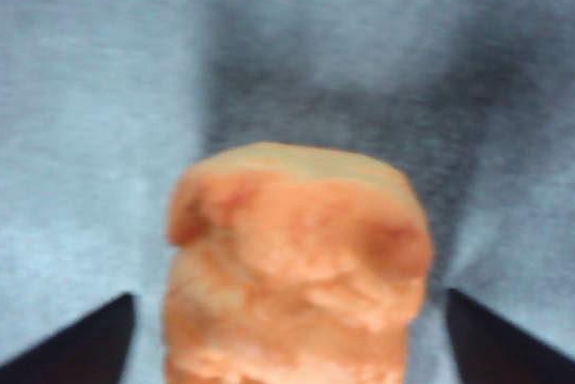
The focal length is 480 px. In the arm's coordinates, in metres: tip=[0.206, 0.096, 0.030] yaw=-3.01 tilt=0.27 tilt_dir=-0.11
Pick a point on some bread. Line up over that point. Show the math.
Bread: pixel (302, 261)
Going straight down, the gripper lands at: (292, 305)
Offset right in the image ≈ 0.008 m
Offset up in the image ≈ 0.026 m
Image right, in the arm's axes = (cos(yaw), sin(yaw)) = (cos(-3.01), sin(-3.01)) = (-0.991, -0.131)
Image up, in the arm's axes = (-sin(yaw), cos(yaw)) = (0.131, -0.991)
Move = offset right × image right + offset up × image up = 0.008 × (-0.991, -0.131) + 0.026 × (0.131, -0.991) = (-0.005, -0.027) m
Goal = tip + move = (0.206, 0.096) + (-0.005, -0.027) = (0.201, 0.069) m
Distance to move = √((-0.005)² + (-0.027)²) = 0.027 m
Lined up before the move (within 0.02 m)? 0.027 ≥ 0.02, so no
